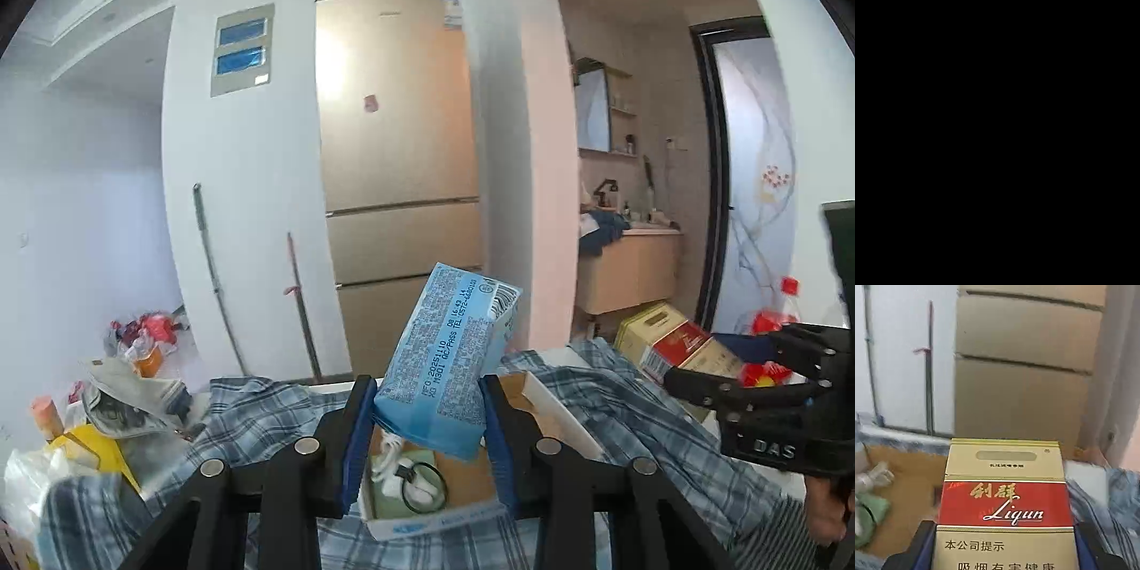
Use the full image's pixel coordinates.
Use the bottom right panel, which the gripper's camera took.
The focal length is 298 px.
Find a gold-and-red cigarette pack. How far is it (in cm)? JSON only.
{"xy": [1006, 528], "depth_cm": 11.3}
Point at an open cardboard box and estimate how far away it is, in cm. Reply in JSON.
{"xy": [907, 496], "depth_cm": 39.0}
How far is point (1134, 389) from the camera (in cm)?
125.1
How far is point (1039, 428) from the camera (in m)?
1.195
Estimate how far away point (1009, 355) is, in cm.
105.8
